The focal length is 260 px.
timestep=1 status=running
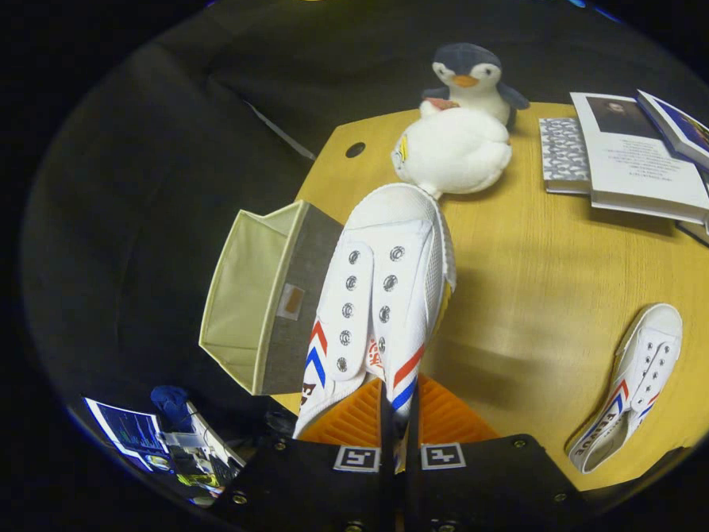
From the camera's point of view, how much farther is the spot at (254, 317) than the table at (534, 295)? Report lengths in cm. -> 18.7 cm.
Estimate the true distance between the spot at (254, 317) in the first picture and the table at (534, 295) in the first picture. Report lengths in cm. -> 45.1 cm.
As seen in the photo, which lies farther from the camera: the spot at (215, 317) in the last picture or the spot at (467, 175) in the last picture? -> The spot at (215, 317) in the last picture.
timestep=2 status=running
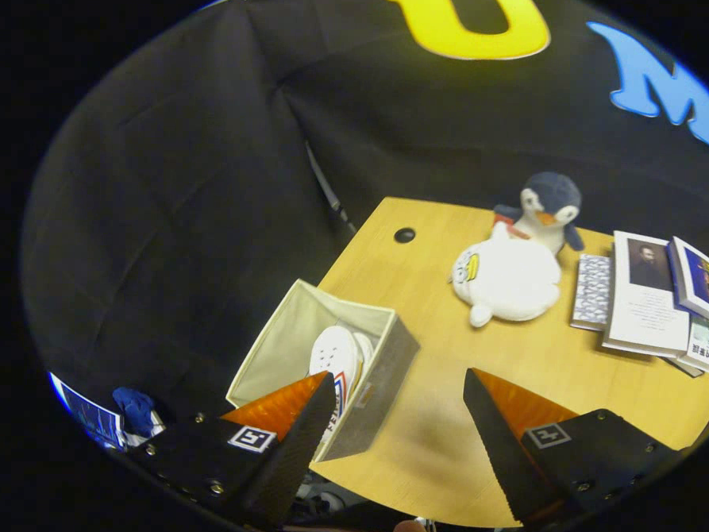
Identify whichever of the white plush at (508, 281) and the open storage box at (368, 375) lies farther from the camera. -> The white plush.
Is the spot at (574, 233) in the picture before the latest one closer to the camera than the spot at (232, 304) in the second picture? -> Yes.
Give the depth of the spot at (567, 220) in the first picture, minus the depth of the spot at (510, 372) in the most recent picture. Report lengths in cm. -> -8.0 cm.
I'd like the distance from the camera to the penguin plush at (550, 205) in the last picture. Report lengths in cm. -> 30.9 cm.
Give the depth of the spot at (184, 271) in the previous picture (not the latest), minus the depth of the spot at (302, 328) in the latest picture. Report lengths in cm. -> 36.3 cm.
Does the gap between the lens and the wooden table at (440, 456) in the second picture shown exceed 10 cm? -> Yes.
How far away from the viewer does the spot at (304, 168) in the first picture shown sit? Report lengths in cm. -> 105.5 cm.
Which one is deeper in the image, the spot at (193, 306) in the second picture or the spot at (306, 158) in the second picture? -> The spot at (306, 158) in the second picture.
